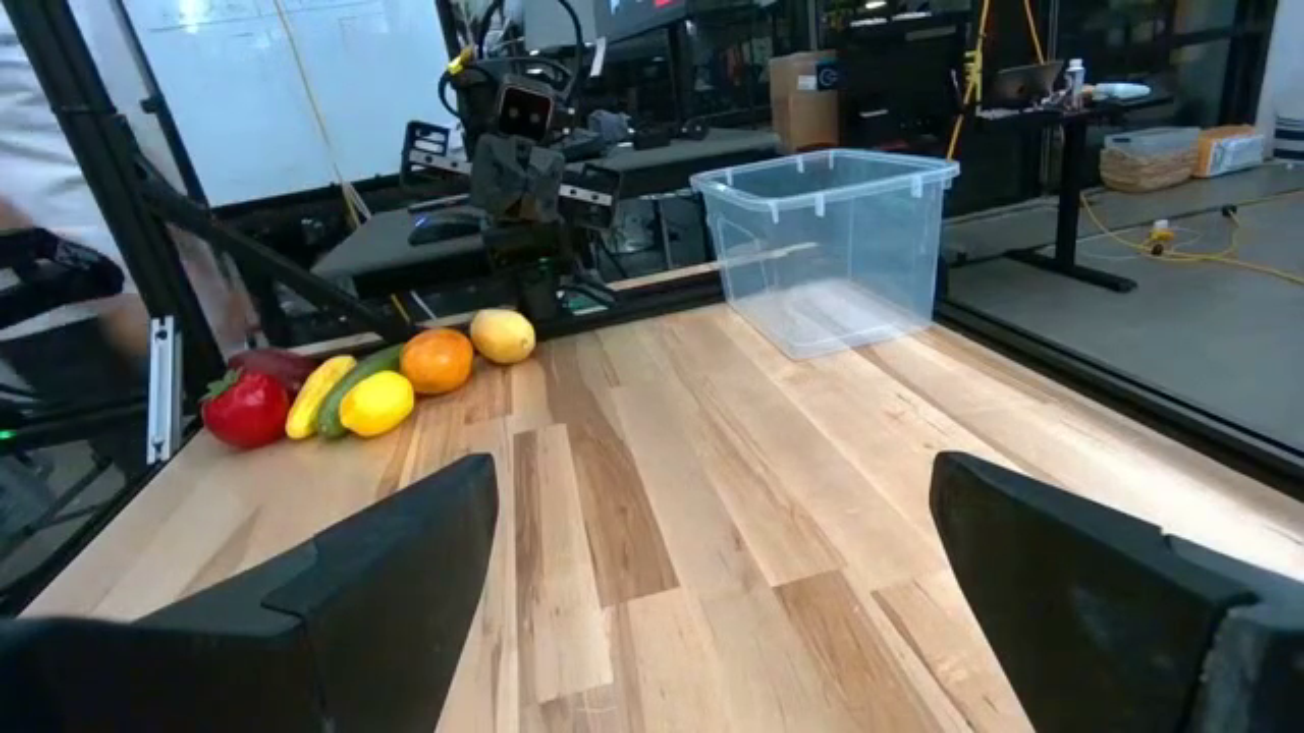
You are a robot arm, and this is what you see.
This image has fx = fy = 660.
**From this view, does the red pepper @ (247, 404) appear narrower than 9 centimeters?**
Yes.

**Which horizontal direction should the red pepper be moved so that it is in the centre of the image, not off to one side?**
right

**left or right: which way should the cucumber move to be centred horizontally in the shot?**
right

